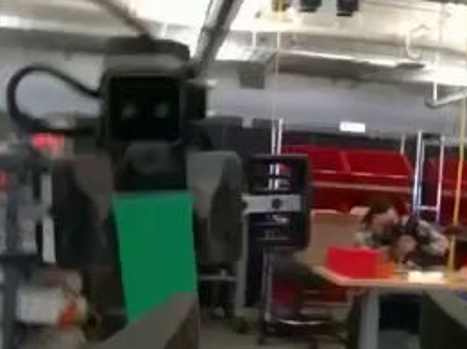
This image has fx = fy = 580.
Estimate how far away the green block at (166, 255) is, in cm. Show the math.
Actual size ≈ 3.0 cm
Edges: (121, 257), (194, 254)
Size in pixels = √((194 − 121)² + (257 − 254)²) = 73 px
Distance from the camera = focal length × actual size / size in pixels = 580 × 3.0 / 73 = 23.8 cm
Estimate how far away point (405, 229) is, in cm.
286.0
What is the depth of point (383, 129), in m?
4.658
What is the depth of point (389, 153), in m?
4.389
